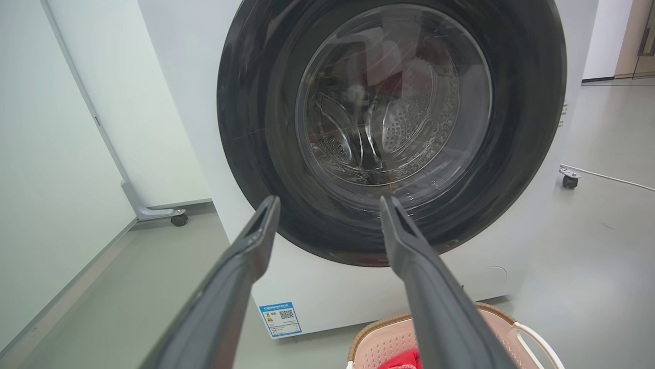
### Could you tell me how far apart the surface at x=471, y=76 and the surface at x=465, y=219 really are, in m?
Around 0.234 m, point to point.

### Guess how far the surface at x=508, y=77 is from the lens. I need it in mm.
The camera is 349 mm from the surface at x=508, y=77.

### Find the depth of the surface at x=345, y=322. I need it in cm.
56.0 cm from the camera.

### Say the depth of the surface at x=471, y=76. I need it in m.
Maybe 0.367 m.

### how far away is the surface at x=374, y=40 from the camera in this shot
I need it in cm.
The surface at x=374, y=40 sits about 32.5 cm away.

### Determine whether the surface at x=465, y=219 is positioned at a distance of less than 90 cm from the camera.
Yep

